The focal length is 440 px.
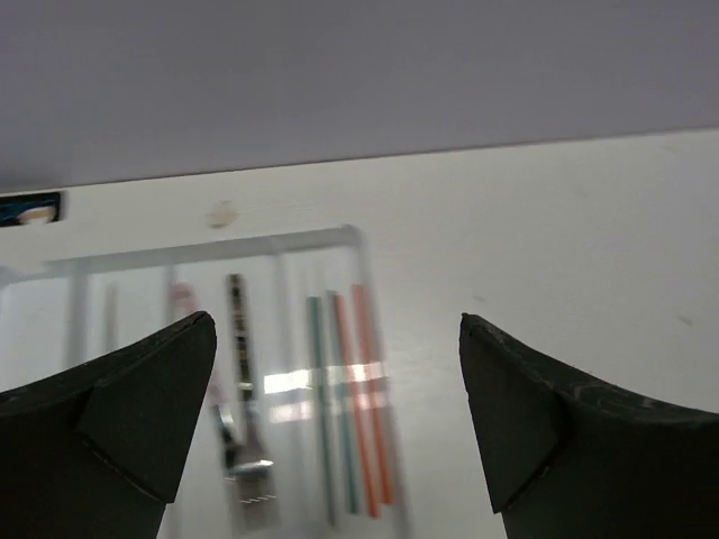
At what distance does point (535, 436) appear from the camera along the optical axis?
0.086 m

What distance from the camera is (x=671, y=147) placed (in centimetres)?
49.4

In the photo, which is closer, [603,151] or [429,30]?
[429,30]

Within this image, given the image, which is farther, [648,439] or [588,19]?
[588,19]

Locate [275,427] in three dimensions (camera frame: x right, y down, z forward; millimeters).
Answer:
(-63, 129, 368)

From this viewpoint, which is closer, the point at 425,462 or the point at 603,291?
the point at 425,462

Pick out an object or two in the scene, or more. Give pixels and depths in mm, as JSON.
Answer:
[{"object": "fork", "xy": [249, 431], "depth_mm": 366}]

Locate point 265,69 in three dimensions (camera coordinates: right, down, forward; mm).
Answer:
(-65, -155, 333)

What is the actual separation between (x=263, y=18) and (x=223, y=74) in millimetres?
60

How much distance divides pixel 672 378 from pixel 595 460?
432 millimetres

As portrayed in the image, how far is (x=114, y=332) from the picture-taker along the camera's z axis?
0.388m

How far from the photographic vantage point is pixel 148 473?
102 mm

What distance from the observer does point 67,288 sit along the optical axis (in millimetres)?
400

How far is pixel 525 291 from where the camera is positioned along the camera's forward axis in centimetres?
42.5

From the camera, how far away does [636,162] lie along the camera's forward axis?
484 mm

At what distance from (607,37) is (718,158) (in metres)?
0.269

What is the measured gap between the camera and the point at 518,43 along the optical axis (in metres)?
0.336

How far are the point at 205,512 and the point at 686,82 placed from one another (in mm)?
562
